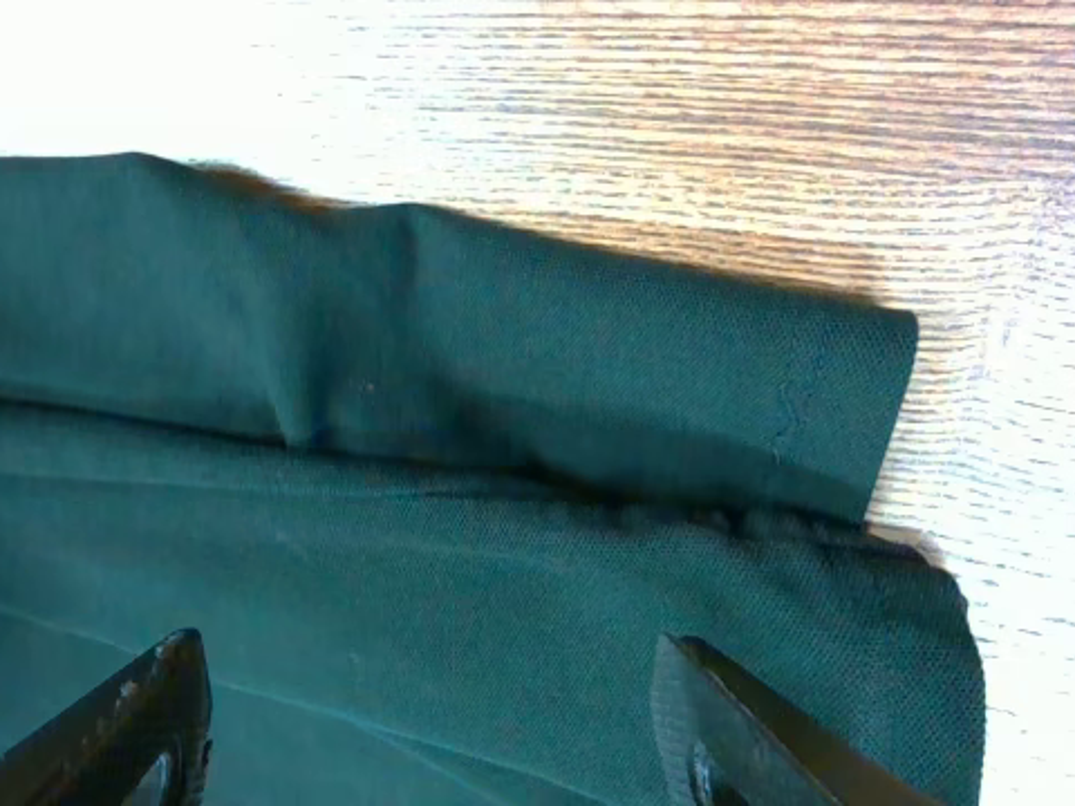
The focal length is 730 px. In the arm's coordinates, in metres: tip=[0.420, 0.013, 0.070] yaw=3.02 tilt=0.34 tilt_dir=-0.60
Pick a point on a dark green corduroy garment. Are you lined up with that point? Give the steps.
Dark green corduroy garment: pixel (413, 444)
Spot straight below the gripper: (553, 465)
Error right in the image ≈ -0.033 m
Error up in the image ≈ 0.002 m
Image right, in the arm's axes = (cos(yaw), sin(yaw)) = (cos(3.02), sin(3.02)) = (-0.993, 0.121)
Image up, in the arm's axes = (-sin(yaw), cos(yaw)) = (-0.121, -0.993)
Move = error right × image right + error up × image up = -0.033 × (-0.993, 0.121) + 0.002 × (-0.121, -0.993) = (0.033, -0.006) m
Goal = tip + move = (0.420, 0.013) + (0.033, -0.006) = (0.453, 0.007) m
Distance to move = √(0.033² + (-0.006)²) = 0.034 m
Lined up (within 0.02 m)? 0.034 ≥ 0.02, so no
